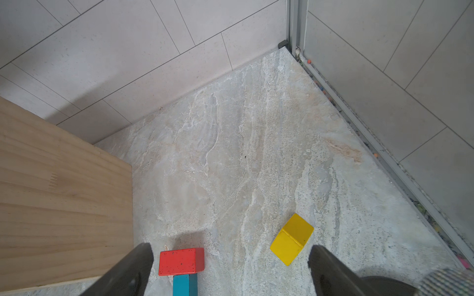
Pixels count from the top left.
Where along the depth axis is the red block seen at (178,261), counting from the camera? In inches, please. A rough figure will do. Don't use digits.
Nine inches.

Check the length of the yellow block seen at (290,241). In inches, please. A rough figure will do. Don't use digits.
Two inches.

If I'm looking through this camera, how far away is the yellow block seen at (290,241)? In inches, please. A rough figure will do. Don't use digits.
Eight inches.

